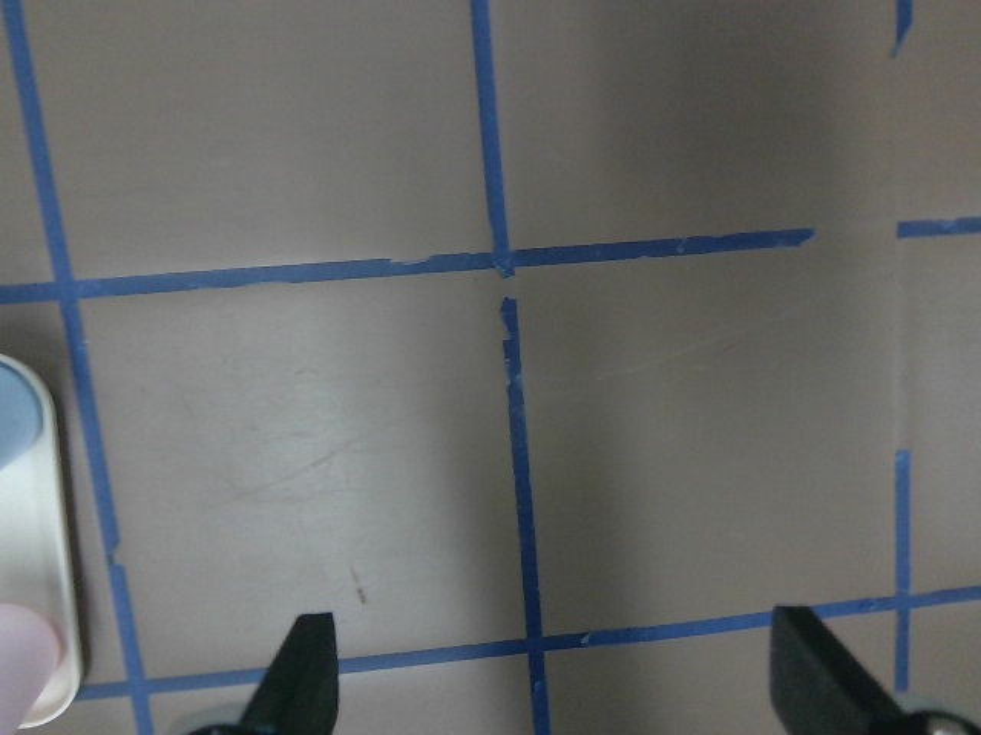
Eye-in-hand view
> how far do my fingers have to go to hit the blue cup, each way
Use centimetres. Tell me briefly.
Shift 26.3 centimetres to the left, 1.7 centimetres up and 21.2 centimetres forward.
